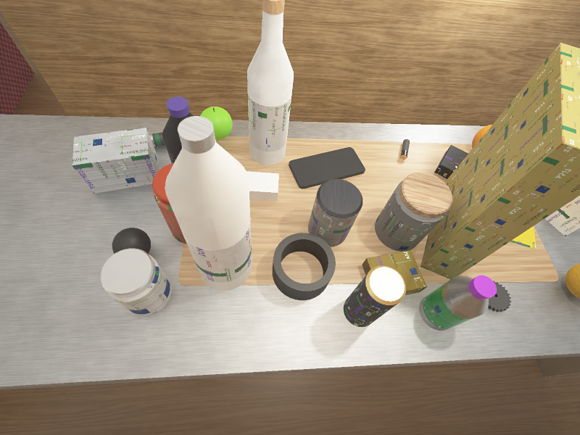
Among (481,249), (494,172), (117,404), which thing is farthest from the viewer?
(117,404)

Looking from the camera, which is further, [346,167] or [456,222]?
[346,167]

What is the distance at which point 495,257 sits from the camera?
59.8 cm

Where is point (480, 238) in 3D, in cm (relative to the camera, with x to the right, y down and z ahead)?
(27.0, 3.0, 45.5)

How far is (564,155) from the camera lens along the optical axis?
0.315 metres

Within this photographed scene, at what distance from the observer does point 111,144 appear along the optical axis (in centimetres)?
55.4

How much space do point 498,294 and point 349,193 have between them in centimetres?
31.9

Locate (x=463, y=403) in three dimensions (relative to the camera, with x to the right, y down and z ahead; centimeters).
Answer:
(55.0, 58.9, 101.5)

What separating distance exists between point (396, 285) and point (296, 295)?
0.163 m

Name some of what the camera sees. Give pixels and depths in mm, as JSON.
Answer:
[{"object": "jar", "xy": [135, 281], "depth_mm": 417}, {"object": "battery", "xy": [404, 149], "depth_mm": 701}, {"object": "bottle", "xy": [212, 205], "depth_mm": 317}]

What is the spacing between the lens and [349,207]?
49.3cm

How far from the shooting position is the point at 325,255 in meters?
0.522

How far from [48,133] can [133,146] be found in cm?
24.8

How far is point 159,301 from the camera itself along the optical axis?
0.473 meters

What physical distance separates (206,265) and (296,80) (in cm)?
68.9

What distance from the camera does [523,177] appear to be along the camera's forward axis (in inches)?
13.86

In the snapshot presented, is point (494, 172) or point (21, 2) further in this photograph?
point (21, 2)

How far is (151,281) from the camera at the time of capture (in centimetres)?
43.0
